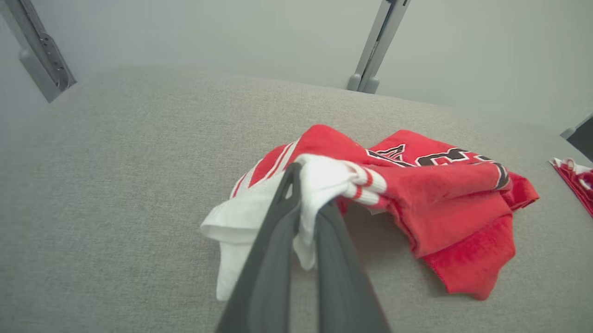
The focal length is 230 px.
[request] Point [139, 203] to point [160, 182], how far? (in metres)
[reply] distance from point [139, 203] to point [160, 182] is roughly 0.028 metres
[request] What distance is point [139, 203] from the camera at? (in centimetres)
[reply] The z-distance from the camera to point [139, 203] is 21.4 centimetres.
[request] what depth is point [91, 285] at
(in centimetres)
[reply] The z-distance from the camera to point [91, 285] is 16.8 centimetres.
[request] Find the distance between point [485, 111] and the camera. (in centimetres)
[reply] The camera is separated from point [485, 111] by 89.4 centimetres.
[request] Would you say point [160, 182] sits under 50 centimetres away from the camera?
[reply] Yes.
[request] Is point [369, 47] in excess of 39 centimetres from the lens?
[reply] Yes.
